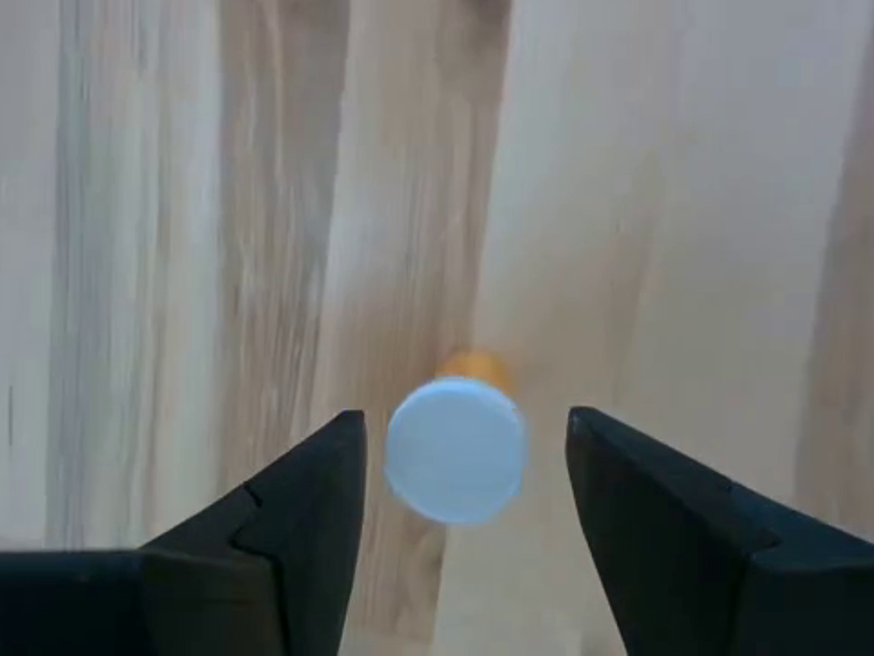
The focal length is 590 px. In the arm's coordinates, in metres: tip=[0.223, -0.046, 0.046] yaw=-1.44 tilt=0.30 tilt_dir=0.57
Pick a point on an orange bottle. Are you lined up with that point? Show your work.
Orange bottle: pixel (457, 447)
Going straight down, the gripper lands at: (466, 436)
Error right in the picture ≈ -0.001 m
Error up in the picture ≈ -0.002 m
Picture right, in the arm's axes = (cos(yaw), sin(yaw)) = (cos(-1.44), sin(-1.44)) = (0.130, -0.991)
Picture up, in the arm's axes = (-sin(yaw), cos(yaw)) = (0.991, 0.130)
Move = error right × picture right + error up × picture up = -0.001 × (0.130, -0.991) + (-0.002) × (0.991, 0.130) = (-0.002, 0.001) m
New position = tip + move = (0.223, -0.046) + (-0.002, 0.001) = (0.221, -0.045) m
Length of the move = √((-0.002)² + 0.001²) = 0.002 m
Lined up (within 0.02 m)? 0.002 < 0.02, so yes
